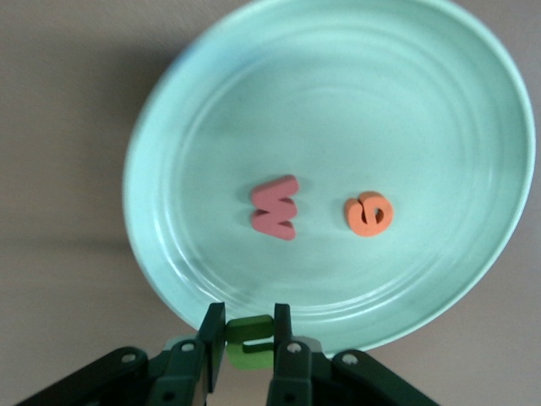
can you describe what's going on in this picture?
a pale teal plate sits on a plain brownish surface with a pink and an orange letter-like piece on it. a black gripper reaches in from the bottom, with a green piece between its fingers near the plate's edge.
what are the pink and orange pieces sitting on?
a pale teal plate
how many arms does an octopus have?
an octopus has eight arms.
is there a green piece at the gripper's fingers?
yes, there is
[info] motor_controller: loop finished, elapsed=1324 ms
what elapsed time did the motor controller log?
it logged an elapsed time of 1324 ms.
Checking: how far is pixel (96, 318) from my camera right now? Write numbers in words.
Twenty-one centimetres.
